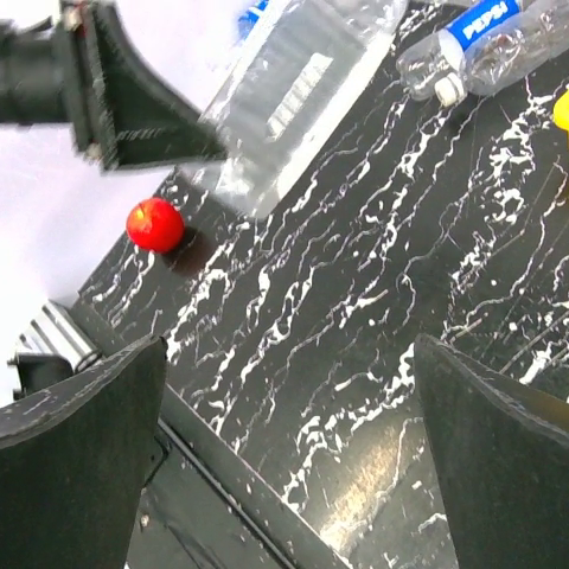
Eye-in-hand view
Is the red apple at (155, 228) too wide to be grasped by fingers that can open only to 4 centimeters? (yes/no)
Yes

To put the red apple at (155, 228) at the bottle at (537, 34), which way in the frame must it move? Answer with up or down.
Up

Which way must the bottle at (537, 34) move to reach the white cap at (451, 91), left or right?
Left

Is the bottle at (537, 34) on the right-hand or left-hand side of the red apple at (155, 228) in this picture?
Right

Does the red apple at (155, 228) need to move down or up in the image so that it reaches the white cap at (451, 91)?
Up

